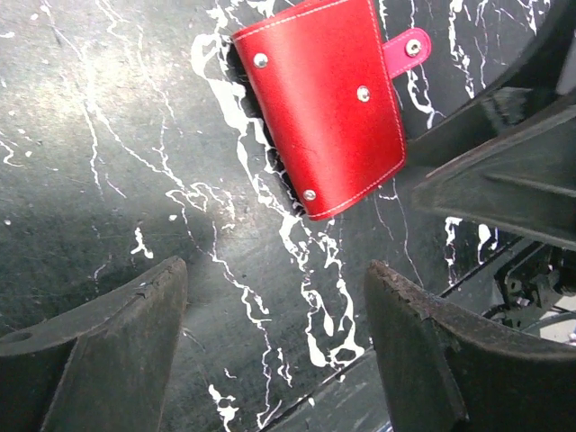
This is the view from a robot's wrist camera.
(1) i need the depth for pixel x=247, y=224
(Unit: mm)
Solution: About 212 mm.
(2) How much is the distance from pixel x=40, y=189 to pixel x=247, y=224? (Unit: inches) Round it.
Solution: Roughly 4 in.
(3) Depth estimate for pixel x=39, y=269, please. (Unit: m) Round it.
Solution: It's about 0.16 m away.
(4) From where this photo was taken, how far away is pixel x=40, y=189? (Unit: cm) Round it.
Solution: 16 cm or so.
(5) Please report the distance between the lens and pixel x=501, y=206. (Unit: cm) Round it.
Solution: Looks like 18 cm.
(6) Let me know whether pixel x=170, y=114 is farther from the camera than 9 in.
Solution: no
